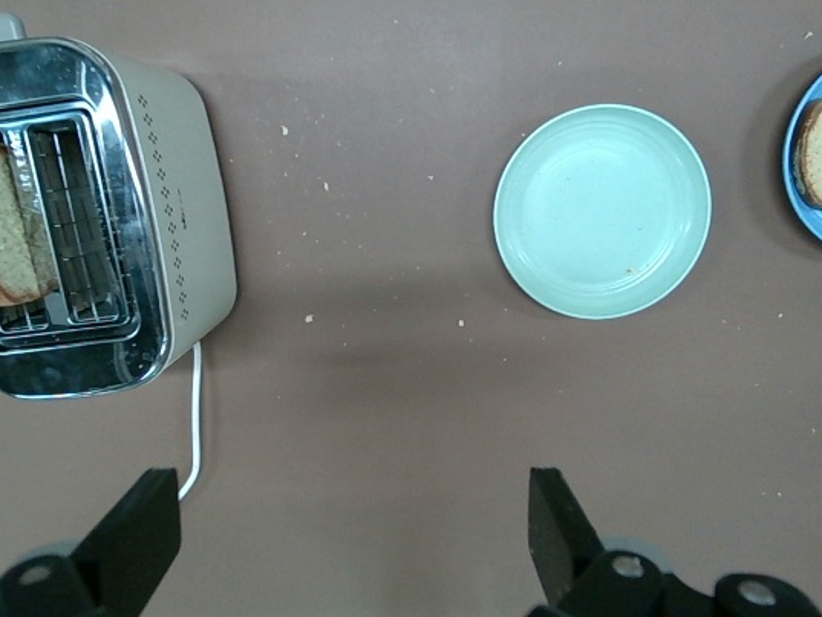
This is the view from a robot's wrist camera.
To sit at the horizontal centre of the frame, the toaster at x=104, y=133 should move right.
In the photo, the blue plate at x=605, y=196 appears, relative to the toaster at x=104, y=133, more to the right.
